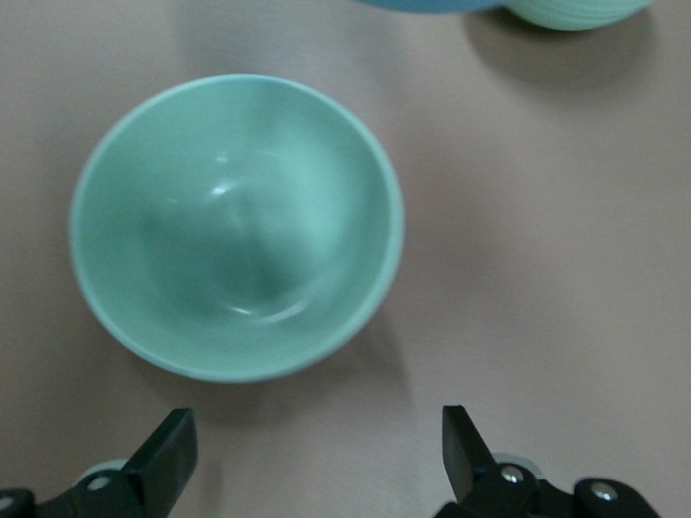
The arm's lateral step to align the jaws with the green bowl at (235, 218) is 47 millimeters left.
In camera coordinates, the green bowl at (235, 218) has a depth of 219 millimeters.
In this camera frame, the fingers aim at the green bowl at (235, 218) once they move up.
